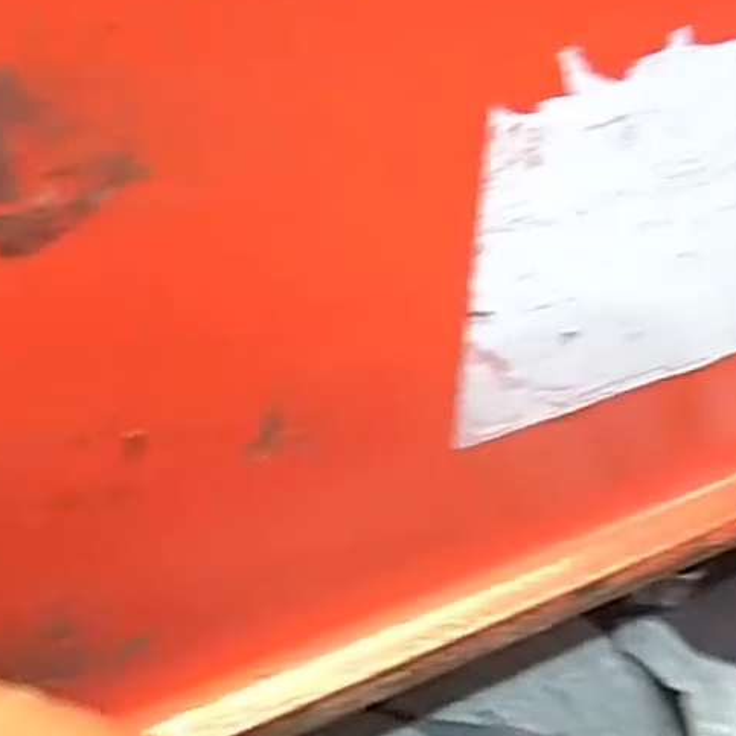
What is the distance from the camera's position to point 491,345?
0.361 meters

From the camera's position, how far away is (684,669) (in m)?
0.512

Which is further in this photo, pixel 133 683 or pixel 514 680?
pixel 514 680

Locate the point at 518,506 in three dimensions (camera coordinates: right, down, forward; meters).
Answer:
(0.086, 0.078, 0.574)

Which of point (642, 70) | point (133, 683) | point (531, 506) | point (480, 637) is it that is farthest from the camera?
point (531, 506)

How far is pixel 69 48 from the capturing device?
0.740 ft

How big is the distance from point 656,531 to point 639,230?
8.07 inches

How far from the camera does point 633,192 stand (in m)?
0.335

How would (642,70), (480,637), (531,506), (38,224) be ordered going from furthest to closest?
(531,506)
(480,637)
(642,70)
(38,224)

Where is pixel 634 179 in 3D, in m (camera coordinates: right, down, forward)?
(0.090, -0.064, 0.332)

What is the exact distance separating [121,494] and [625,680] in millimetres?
291

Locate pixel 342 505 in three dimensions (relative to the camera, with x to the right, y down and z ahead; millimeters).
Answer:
(-11, 63, 474)

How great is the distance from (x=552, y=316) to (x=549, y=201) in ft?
0.183

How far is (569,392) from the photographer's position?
0.400m

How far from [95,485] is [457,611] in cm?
18.7

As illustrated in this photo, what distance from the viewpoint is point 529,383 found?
0.386 meters

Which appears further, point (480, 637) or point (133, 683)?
point (480, 637)

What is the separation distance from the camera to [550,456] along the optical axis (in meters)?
0.580

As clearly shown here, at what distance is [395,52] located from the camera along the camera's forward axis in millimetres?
263

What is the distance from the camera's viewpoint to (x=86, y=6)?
221mm

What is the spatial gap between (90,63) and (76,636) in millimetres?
227

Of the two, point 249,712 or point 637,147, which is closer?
point 637,147

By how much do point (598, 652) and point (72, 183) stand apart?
384 millimetres
